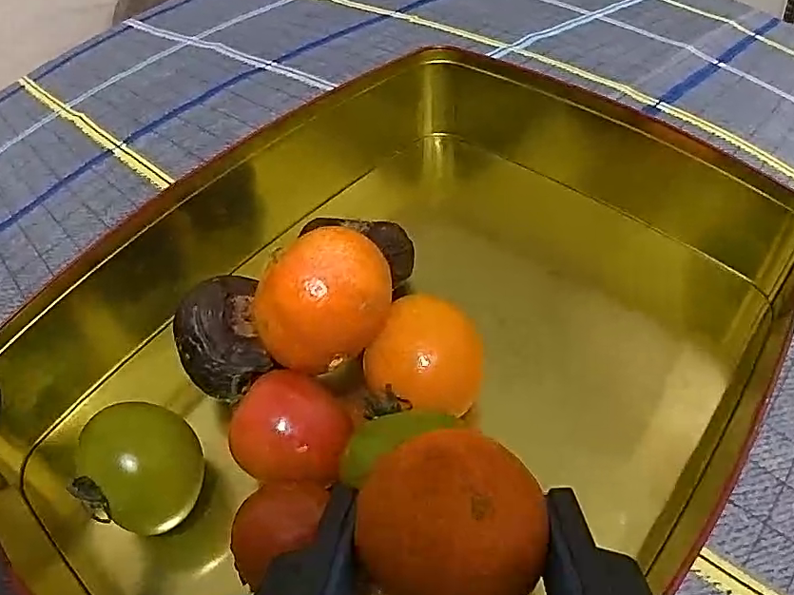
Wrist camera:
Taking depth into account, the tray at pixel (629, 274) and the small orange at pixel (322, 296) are 0.123 meters apart.
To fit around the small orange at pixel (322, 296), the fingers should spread 0.039 meters.
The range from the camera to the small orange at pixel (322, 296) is 0.139 meters.
